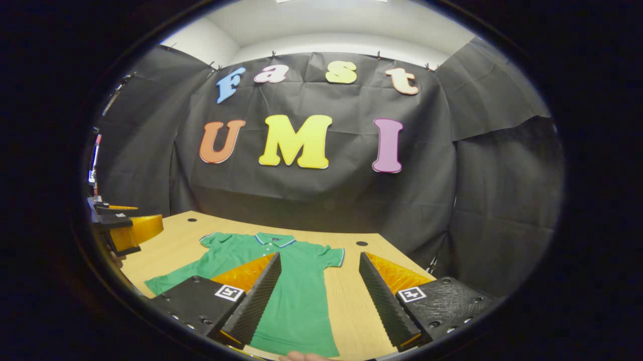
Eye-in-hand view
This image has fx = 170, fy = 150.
Checking: how far is point (401,144) from my camera right now (m)? Round it. Reply in plain English.
Estimated at 0.70 metres.

How much distance separates the camera from point (230,140) (m)? Round it. Reply in plain English.
0.78 metres, roughly.

need distance point (230,140) to point (333,187)
Report lengths in m. Round it. Reply in plain English.
approx 0.65 metres

In this picture, how far from the camera is point (286,254) (m)? Round it. Reply in plain English.
That's 0.52 metres.

What is the distance between the camera and point (333,187) (m)? Round it. Reply in plain English.
Around 0.75 metres.

Could you estimate how far point (310,116) is from the camera (m)? Round it. Reply in plain English.
0.78 metres or so.

Give the 3D distance separating point (310,116) and point (376,236). Report lengths in m. Round it. Reply in plain English.
About 0.79 metres, straight-line.

Between point (286,254) and point (401,144), how far is it (m)? Round it. Reply in plain English.
Looks like 0.75 metres.

